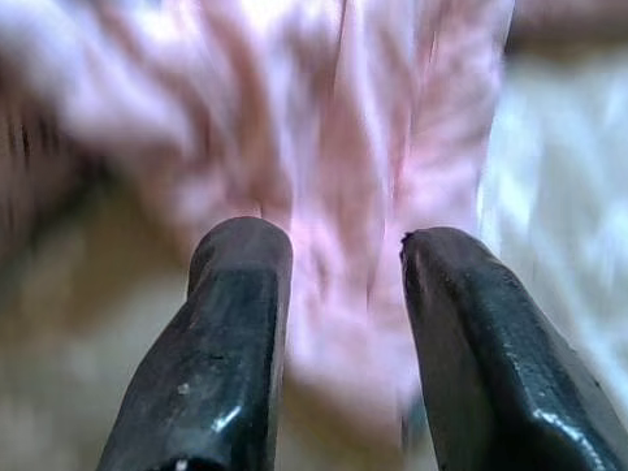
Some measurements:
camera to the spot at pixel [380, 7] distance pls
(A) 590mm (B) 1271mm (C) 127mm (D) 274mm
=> (D) 274mm
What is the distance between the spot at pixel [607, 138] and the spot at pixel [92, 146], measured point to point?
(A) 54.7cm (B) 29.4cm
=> (B) 29.4cm
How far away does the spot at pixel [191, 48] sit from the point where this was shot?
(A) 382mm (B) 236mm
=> (B) 236mm
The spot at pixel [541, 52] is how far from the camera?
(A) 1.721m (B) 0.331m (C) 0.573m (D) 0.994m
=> (B) 0.331m
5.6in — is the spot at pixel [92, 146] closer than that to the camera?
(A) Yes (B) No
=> (B) No
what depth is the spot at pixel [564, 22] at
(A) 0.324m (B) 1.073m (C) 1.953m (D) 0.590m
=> (A) 0.324m
